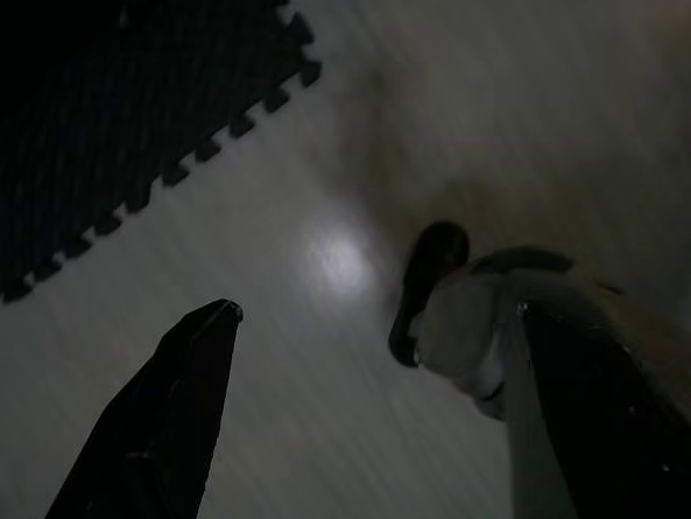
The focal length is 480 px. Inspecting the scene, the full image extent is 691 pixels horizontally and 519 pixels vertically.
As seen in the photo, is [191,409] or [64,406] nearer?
[191,409]

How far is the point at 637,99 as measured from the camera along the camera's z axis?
0.560 m

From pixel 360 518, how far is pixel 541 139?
1.824 feet

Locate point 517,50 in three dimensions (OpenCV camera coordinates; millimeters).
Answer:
(201, -243, 554)

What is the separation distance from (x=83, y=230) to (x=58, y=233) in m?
0.036

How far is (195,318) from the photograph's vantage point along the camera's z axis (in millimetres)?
97

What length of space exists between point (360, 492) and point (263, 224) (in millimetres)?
393

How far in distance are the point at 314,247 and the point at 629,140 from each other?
1.322ft

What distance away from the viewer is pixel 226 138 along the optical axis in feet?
1.924

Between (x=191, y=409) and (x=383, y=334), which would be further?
(x=383, y=334)

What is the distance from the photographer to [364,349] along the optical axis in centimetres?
63.2

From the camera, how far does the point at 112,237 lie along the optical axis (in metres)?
0.618

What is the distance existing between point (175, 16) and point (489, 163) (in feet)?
1.318

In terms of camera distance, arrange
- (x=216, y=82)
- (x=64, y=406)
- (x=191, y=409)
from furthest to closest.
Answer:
1. (x=64, y=406)
2. (x=216, y=82)
3. (x=191, y=409)

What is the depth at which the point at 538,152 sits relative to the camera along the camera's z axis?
0.572 meters

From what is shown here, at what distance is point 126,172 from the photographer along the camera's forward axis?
1.882ft

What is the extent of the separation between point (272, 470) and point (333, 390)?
14.7cm

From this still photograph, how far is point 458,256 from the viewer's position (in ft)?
1.889

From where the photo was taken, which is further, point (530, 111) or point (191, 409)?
point (530, 111)

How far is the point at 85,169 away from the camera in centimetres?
57.7

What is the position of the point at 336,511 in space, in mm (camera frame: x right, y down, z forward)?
(-13, 350, 656)

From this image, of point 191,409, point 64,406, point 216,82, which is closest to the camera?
point 191,409

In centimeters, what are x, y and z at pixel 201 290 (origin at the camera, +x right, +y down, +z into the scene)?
(-18.9, 4.1, 62.4)
